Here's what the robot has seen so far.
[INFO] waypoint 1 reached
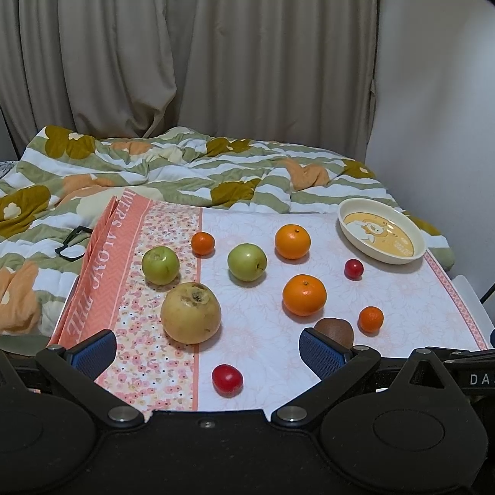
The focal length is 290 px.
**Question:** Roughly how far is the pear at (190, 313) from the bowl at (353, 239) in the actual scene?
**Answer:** 13.0 inches

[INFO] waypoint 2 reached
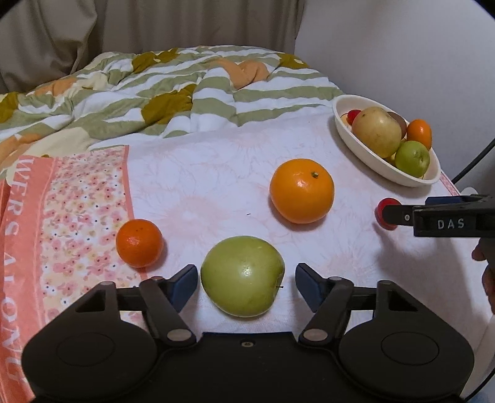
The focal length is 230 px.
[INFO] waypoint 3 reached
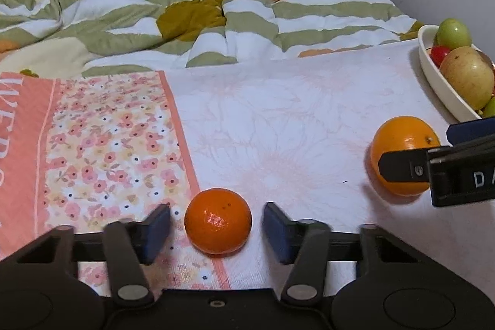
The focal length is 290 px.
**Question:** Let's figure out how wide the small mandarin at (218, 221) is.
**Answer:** 1.5 inches

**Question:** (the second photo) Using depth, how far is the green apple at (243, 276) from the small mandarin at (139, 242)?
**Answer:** 3.1 inches

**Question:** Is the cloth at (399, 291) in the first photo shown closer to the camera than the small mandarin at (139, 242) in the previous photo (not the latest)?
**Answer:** no

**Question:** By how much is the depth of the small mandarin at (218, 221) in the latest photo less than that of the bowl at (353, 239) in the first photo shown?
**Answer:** 12.3 inches

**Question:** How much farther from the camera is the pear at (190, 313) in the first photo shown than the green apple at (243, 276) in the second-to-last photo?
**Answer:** 6.9 inches

